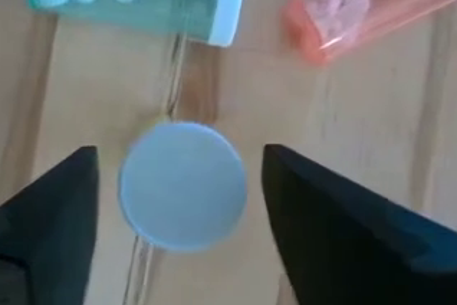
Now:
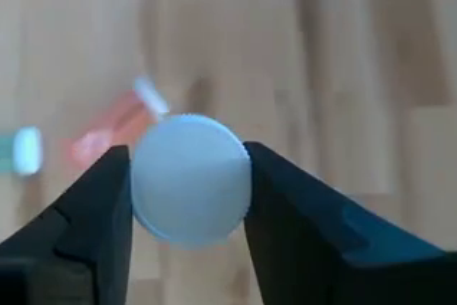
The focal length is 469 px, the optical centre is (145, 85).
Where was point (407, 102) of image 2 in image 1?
out of view
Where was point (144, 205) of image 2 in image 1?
moved
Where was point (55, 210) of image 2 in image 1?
on the gripper
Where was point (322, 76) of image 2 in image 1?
out of view
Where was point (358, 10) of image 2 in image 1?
out of view
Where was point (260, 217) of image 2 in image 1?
on the gripper
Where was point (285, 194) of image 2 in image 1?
on the gripper
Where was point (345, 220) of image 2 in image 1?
on the gripper
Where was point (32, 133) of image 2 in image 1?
out of view
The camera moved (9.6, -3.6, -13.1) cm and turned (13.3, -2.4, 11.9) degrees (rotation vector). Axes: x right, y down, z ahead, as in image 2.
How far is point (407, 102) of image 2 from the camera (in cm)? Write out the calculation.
Same point in image 1: out of view, so can't triangulate
Depth ≈ 28.1 cm
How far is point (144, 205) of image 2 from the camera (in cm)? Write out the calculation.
Same point in image 1: it moved, so can't triangulate
Depth ≈ 9.5 cm
